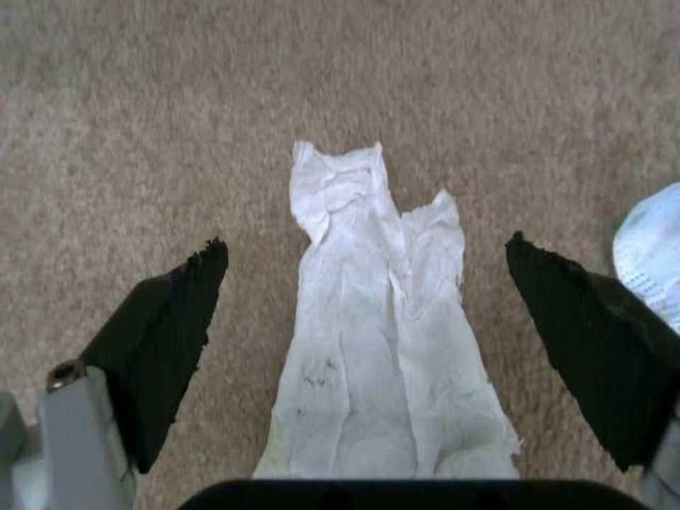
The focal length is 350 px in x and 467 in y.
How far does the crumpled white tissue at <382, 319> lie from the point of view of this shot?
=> The crumpled white tissue at <382, 319> sits about 13.8 cm away.
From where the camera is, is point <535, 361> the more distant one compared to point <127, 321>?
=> Yes
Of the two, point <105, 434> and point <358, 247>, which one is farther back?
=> Farther: point <358, 247>
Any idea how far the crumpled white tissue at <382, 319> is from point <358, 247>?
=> It's about 2.5 cm.
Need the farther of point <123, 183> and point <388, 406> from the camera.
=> Probably point <123, 183>.
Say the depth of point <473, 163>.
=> Approximately 16.1 cm.
